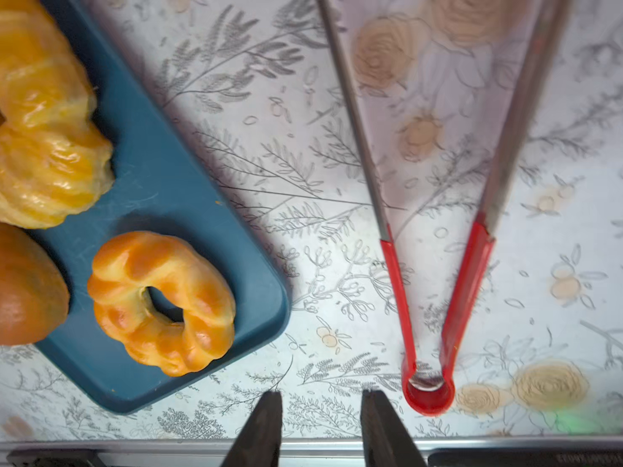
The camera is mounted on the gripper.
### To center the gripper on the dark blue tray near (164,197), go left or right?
left

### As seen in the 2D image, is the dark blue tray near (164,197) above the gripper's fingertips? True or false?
true

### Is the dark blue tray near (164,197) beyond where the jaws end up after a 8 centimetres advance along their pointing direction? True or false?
true

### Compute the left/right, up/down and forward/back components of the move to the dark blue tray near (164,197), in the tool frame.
left by 10.4 centimetres, then up by 3.3 centimetres, then forward by 12.2 centimetres

